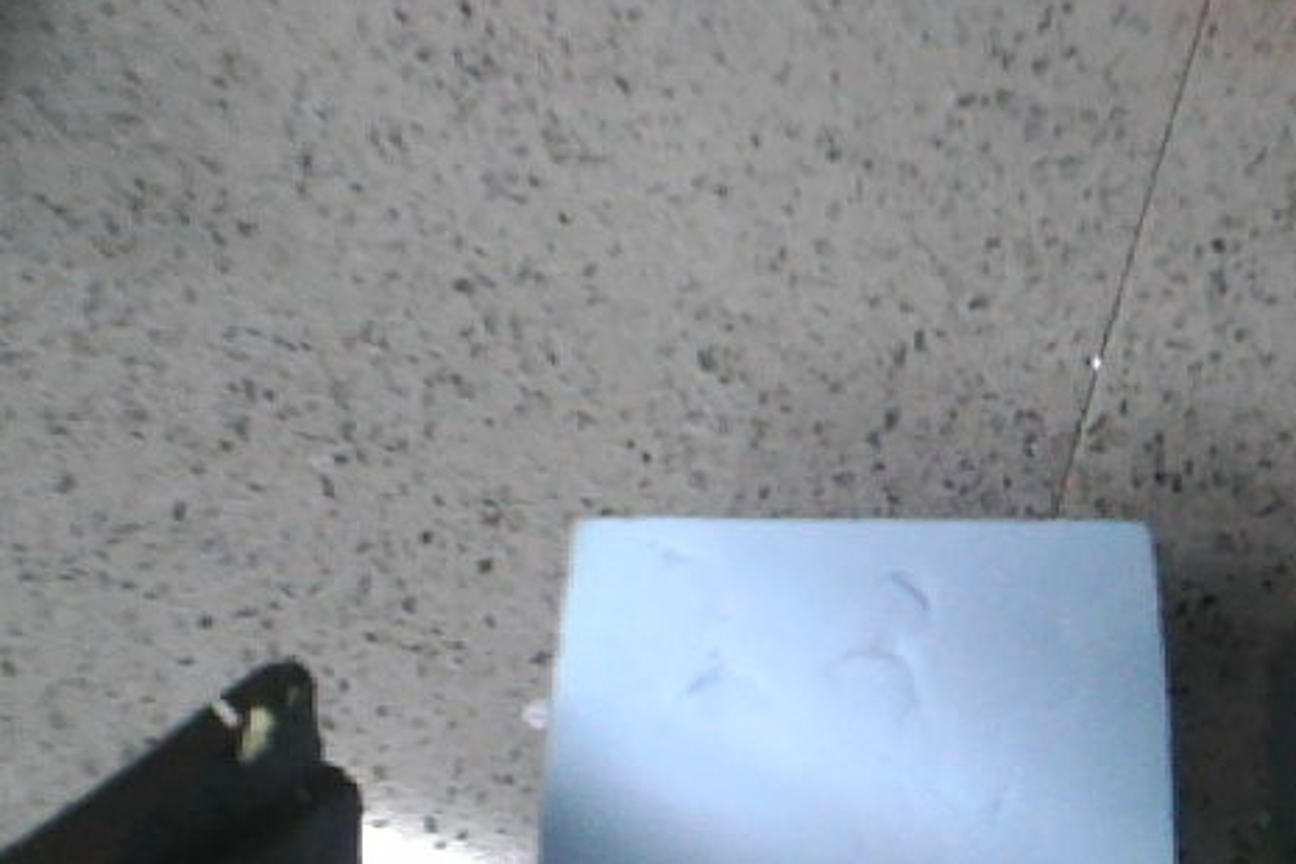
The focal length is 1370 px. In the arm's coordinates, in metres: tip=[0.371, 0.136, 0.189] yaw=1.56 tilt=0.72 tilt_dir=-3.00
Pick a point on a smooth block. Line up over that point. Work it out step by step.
Smooth block: pixel (857, 759)
Going straight down, the gripper lands at: (829, 768)
Error right in the image ≈ 0.003 m
Error up in the image ≈ 0.001 m
Image right, in the arm's axes = (cos(yaw), sin(yaw)) = (cos(1.56), sin(1.56)) = (0.011, 1.000)
Image up, in the arm's axes = (-sin(yaw), cos(yaw)) = (-1.000, 0.011)
Move = error right * image right + error up * image up = 0.003 * (0.011, 1.000) + 0.001 * (-1.000, 0.011) = (-0.001, 0.003) m
Target = tip + move = (0.371, 0.136) + (-0.001, 0.003) = (0.370, 0.139) m
Length of the move = sqrt((-0.001)^2 + 0.003^2) = 0.003 m
Lined up before the move (within 0.02 m)? 0.003 < 0.02, so yes
